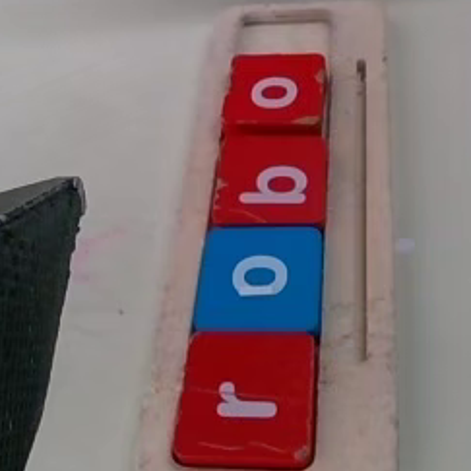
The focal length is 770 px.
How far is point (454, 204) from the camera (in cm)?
21.0
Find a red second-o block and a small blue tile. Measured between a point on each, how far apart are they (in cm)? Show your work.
Red second-o block: at (272, 175), depth ≈ 21.3 cm
Small blue tile: at (272, 262), depth ≈ 19.6 cm
Difference across the image ≈ 2.2 cm
Depth difference = 21.3 - 19.6 = 1.7 cm
Distance = √(difference across the image² + depth difference²) = √(2.2² + 1.7²) = 2.8 cm
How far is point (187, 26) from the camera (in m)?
0.27
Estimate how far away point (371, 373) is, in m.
0.18
